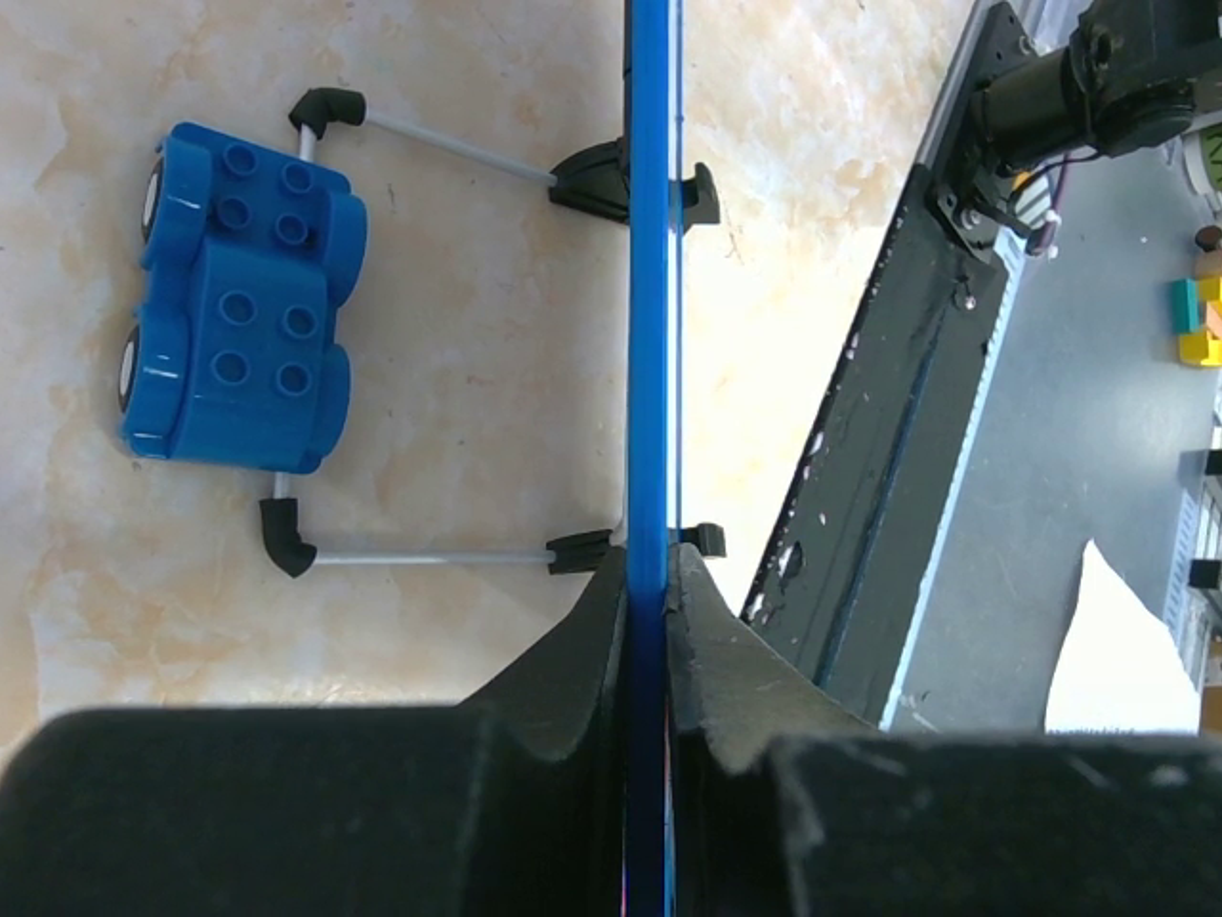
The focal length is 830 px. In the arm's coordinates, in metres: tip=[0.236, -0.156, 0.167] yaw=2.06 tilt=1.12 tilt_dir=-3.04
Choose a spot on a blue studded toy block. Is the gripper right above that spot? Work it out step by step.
Blue studded toy block: pixel (235, 367)
Spot straight below the gripper: (363, 559)
Error right in the image ≈ -0.049 m
Error up in the image ≈ 0.051 m
Image right, in the arm's axes = (cos(yaw), sin(yaw)) = (cos(2.06), sin(2.06)) = (-0.470, 0.883)
Image up, in the arm's axes = (-sin(yaw), cos(yaw)) = (-0.883, -0.470)
Move = error right · image right + error up · image up = -0.049 · (-0.470, 0.883) + 0.051 · (-0.883, -0.470) = (-0.022, -0.067) m
Goal = tip + move = (0.236, -0.156) + (-0.022, -0.067) = (0.214, -0.223) m
Distance to move = √((-0.022)² + (-0.067)²) = 0.071 m
Lined up (within 0.02 m)? 0.071 ≥ 0.02, so no
